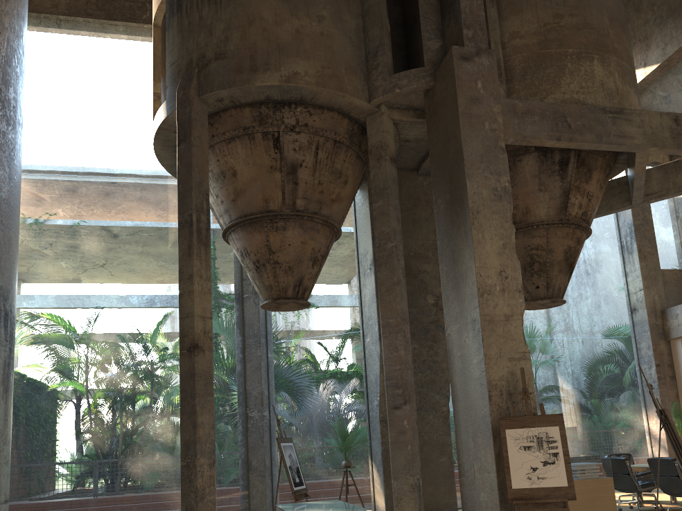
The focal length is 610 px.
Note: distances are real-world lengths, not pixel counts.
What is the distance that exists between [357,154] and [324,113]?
37.6 inches

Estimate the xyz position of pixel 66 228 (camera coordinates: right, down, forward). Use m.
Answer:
(-19.87, -1.87, 44.89)

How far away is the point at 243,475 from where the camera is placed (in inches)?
1440

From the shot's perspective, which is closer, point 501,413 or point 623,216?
point 501,413

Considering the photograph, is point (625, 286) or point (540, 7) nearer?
point (540, 7)

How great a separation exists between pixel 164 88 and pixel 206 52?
226 cm

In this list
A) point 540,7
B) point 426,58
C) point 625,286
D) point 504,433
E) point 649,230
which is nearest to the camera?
point 504,433

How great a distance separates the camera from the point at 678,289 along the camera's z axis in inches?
577

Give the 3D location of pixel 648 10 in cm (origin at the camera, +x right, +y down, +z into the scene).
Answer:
(708, -558, 1486)

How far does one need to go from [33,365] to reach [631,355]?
4762cm

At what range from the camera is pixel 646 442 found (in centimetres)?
4804

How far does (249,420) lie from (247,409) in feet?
0.76

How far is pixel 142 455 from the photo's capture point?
3812 centimetres

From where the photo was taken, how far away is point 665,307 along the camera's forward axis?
14.3m

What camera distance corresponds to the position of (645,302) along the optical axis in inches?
559

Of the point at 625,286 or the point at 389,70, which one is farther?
the point at 625,286

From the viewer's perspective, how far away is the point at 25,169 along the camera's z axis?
45.2 m

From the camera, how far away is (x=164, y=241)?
159ft

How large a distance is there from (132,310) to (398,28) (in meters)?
17.0

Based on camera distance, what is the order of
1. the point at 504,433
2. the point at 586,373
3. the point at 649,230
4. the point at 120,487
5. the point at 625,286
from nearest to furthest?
the point at 504,433, the point at 649,230, the point at 120,487, the point at 625,286, the point at 586,373

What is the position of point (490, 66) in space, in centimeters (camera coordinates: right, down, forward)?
(201, -251, 857)

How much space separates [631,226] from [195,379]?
38.1ft

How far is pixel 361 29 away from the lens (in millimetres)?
9841
